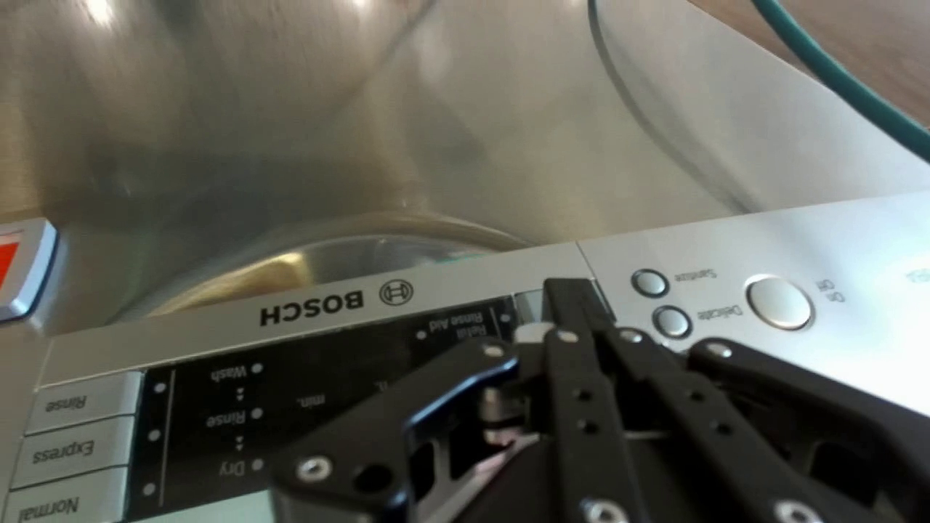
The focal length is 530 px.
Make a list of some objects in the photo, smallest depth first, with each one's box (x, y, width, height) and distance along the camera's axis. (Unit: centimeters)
silver dishwasher control panel: [0, 193, 930, 330]; 15.7 cm
teal cable: [752, 0, 178, 163]; 19.7 cm

